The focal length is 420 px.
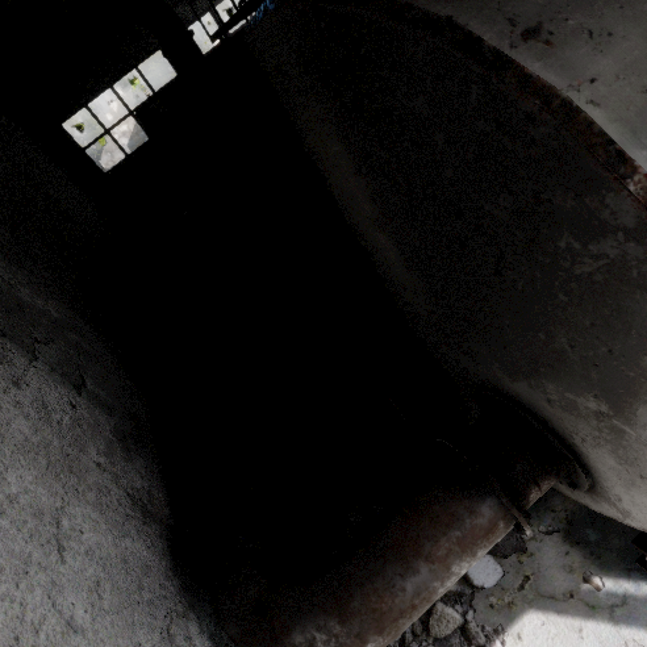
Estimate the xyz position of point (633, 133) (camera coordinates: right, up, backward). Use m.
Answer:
(0.73, 0.44, -1.04)

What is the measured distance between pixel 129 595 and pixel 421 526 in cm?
201

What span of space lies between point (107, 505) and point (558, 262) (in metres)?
3.51

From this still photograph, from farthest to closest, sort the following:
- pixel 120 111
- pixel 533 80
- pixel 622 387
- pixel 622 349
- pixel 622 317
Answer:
pixel 120 111
pixel 622 387
pixel 622 349
pixel 622 317
pixel 533 80

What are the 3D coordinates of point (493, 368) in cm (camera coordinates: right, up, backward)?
(100, -28, -253)

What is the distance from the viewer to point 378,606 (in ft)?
7.80

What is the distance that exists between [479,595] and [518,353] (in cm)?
218

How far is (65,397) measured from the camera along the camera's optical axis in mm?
3915

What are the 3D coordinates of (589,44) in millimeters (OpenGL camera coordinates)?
(651, 683, -1084)

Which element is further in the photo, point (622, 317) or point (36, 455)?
point (36, 455)

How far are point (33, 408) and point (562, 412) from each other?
12.5 ft

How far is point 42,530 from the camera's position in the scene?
2.51m

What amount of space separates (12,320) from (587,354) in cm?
487

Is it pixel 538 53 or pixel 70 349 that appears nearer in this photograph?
pixel 538 53

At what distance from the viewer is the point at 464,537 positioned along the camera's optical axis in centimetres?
246

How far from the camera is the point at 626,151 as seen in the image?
1029 mm

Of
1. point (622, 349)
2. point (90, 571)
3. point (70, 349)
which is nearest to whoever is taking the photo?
point (622, 349)

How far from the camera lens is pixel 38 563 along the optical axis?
231cm

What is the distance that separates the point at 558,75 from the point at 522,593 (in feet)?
11.0

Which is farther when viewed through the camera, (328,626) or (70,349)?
(70,349)

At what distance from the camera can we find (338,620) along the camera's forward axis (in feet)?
7.82

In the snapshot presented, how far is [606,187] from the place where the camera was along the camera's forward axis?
1104 millimetres

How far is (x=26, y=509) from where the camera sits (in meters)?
2.53
